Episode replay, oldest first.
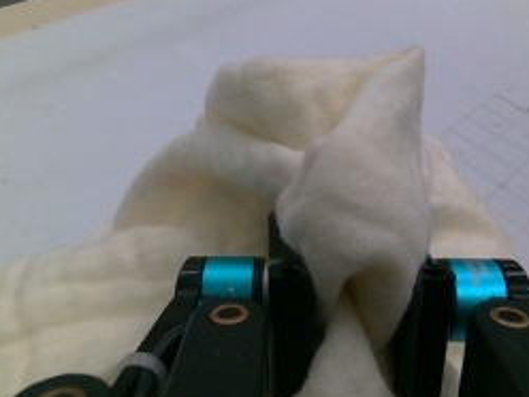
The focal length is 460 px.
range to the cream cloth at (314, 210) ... 83 millimeters
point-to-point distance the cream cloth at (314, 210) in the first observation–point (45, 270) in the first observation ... 146 millimeters
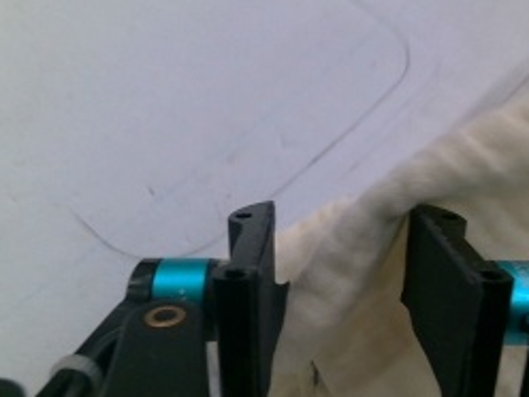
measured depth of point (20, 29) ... 197 millimeters
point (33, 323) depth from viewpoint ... 135 millimeters
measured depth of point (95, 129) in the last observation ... 171 millimeters
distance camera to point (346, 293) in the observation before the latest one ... 87 millimeters
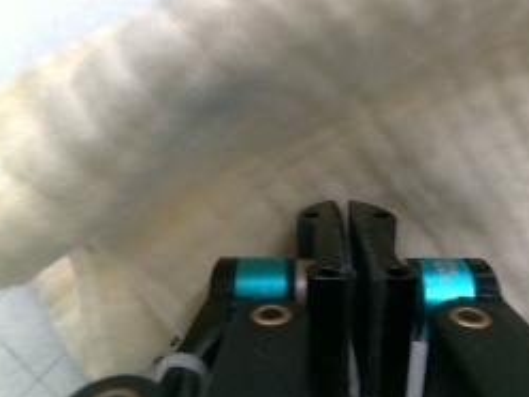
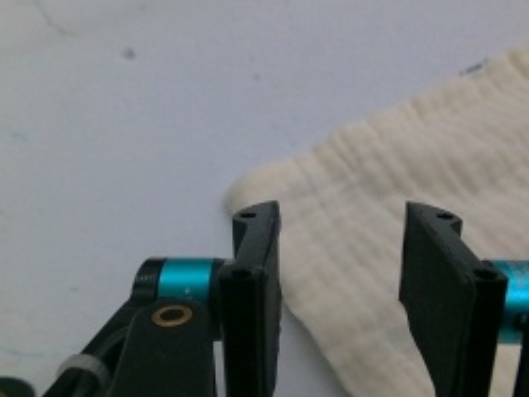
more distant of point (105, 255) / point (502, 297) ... Point (105, 255)
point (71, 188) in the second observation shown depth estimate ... 158 millimeters
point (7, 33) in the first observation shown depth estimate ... 348 millimeters
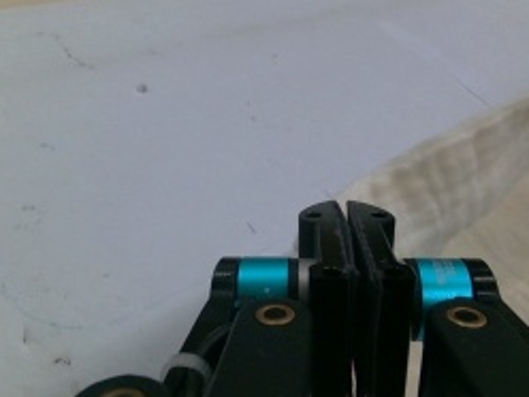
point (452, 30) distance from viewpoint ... 354 millimeters
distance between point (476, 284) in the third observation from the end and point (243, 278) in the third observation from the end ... 40 millimeters
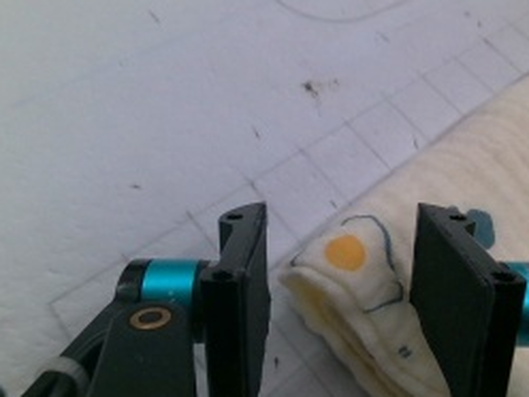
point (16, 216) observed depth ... 120 millimeters
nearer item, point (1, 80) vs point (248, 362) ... Point (248, 362)
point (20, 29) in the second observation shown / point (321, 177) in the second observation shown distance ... 138 millimeters
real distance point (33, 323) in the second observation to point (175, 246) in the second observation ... 45 millimeters
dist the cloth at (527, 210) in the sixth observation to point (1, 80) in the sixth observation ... 147 millimeters
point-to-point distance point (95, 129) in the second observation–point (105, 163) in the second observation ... 16 millimeters
